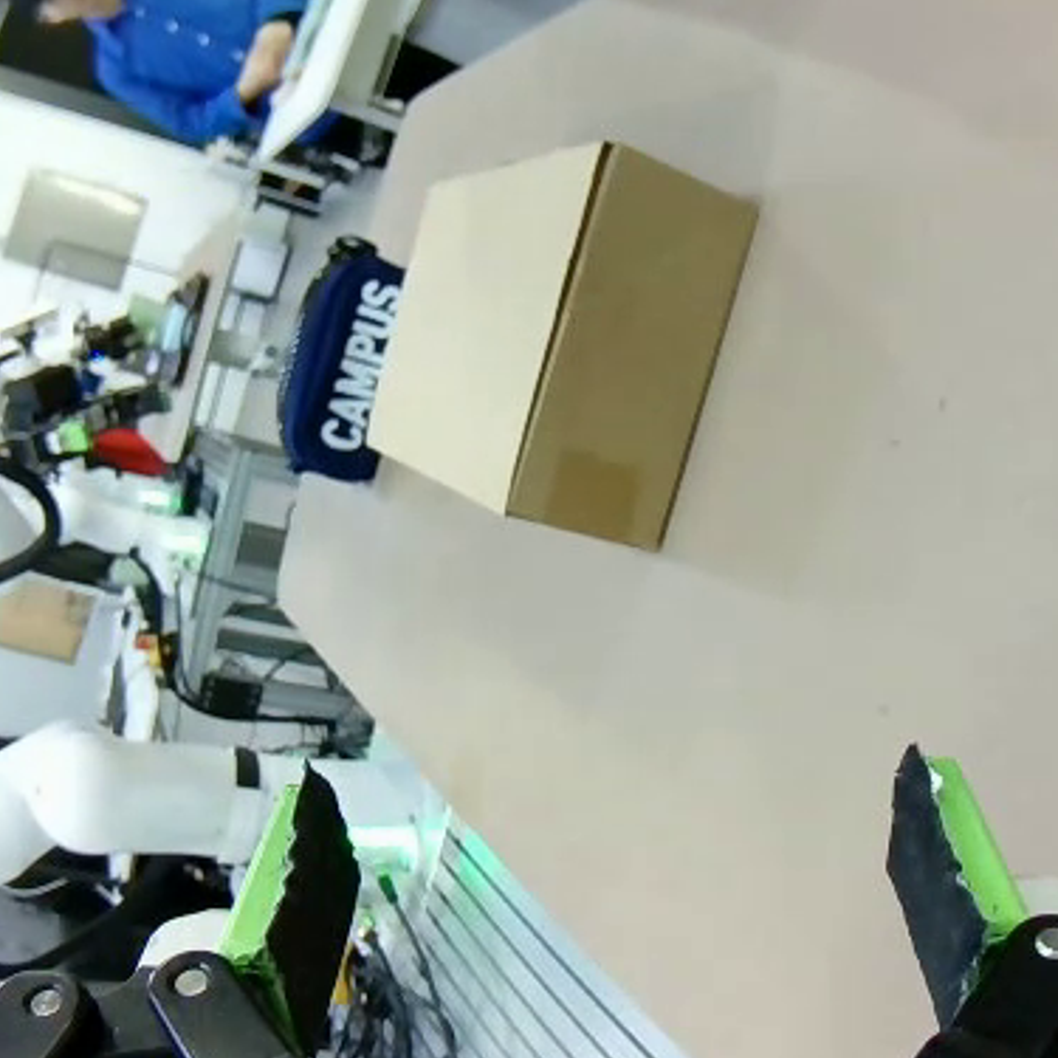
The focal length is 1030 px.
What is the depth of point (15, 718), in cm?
520.4
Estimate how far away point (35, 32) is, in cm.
509.6
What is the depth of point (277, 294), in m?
5.595
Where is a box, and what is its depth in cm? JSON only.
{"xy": [574, 277], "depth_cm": 47.4}
